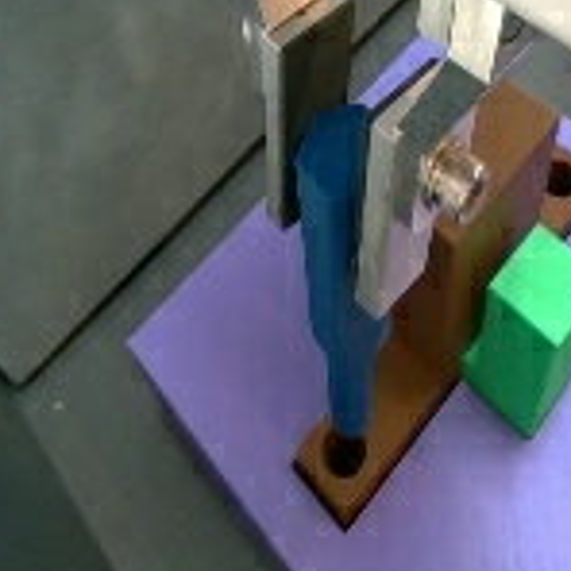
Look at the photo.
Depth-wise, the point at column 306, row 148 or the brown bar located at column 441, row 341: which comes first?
The point at column 306, row 148

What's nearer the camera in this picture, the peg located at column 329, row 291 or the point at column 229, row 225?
The peg located at column 329, row 291

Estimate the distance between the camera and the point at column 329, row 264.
0.148m

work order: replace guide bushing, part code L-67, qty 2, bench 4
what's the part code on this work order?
the part code is L-67.

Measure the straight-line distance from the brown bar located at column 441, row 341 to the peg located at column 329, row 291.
0.096m

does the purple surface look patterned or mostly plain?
mostly plain

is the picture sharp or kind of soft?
soft and a bit blurry

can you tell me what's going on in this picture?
a gripper with grey metal jaws is holding a blue peg over a hole in a brown part, with a green block nearby on a purple base.

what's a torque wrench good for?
it lets you tighten a bolt or nut to a specific torque.

